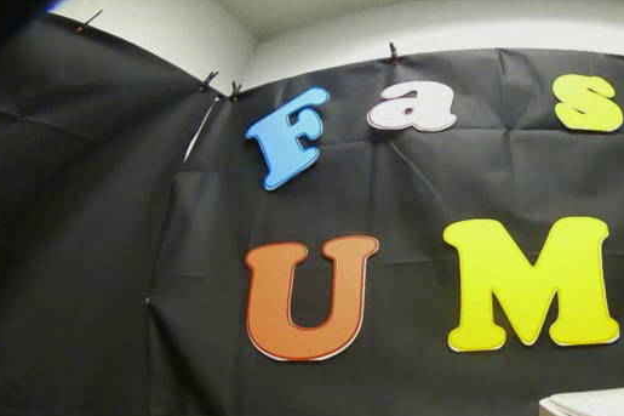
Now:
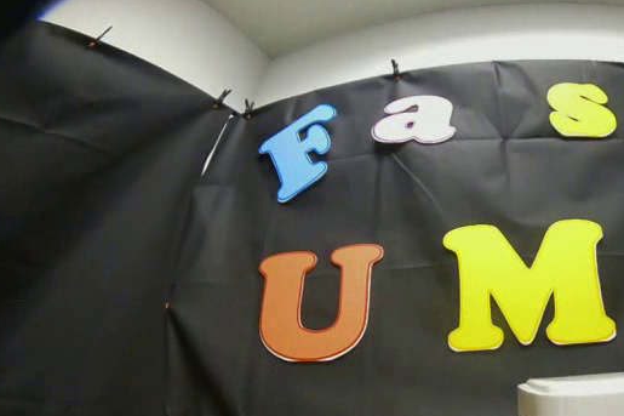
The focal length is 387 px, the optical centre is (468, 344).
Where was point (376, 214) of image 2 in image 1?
[371, 204]
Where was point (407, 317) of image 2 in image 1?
[405, 314]
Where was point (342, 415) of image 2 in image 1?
[333, 412]
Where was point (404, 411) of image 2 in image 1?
[396, 409]
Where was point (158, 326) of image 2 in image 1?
[146, 320]
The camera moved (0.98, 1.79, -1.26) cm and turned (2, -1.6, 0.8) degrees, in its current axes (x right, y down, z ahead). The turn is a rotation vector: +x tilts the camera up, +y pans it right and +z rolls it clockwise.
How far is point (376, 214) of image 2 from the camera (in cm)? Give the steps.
Match in image 1: (371, 204)
Lens distortion: too large to triangulate
Estimated depth: about 72.2 cm
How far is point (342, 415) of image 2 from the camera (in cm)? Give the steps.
Match in image 1: (333, 412)
Lens distortion: too large to triangulate
Estimated depth: about 68.7 cm
